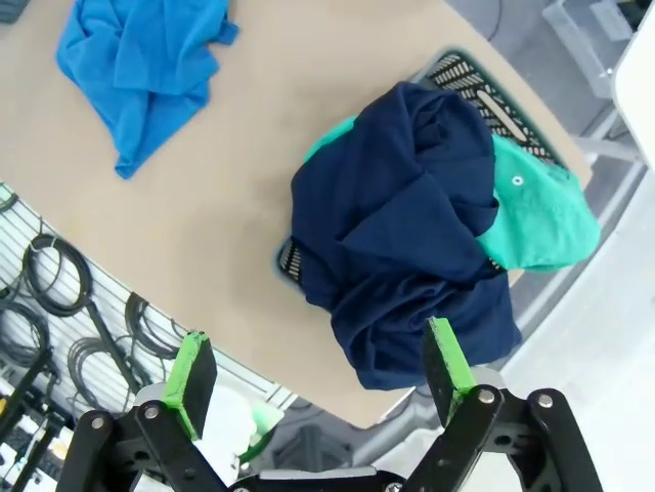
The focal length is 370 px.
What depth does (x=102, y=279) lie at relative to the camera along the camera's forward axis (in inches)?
25.60

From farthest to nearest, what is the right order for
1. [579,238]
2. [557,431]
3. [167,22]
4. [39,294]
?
[39,294] → [167,22] → [579,238] → [557,431]

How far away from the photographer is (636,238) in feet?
4.223

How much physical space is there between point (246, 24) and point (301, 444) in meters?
1.741

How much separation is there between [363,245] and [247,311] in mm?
301

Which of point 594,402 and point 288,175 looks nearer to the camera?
point 288,175

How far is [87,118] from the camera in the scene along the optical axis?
16.60 inches

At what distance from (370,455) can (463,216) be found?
1882 millimetres

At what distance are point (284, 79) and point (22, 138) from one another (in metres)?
0.420

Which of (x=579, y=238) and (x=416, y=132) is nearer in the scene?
(x=416, y=132)

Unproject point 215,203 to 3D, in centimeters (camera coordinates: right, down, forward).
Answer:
(-14.8, -6.6, 47.6)

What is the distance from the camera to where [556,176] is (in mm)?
327

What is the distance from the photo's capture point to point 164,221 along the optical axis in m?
0.478

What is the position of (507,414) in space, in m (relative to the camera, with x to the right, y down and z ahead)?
(0.050, 0.044, 0.088)

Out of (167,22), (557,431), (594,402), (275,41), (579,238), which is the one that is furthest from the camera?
(594,402)

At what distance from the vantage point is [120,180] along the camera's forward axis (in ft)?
1.493

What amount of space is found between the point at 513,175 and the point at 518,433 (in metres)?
0.279

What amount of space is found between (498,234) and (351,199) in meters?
0.151

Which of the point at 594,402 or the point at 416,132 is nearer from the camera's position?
the point at 416,132

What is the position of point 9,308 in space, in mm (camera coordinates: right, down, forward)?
(-705, 121, 602)

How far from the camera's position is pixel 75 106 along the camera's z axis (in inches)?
16.29

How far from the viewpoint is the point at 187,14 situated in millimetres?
342

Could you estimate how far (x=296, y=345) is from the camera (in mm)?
551
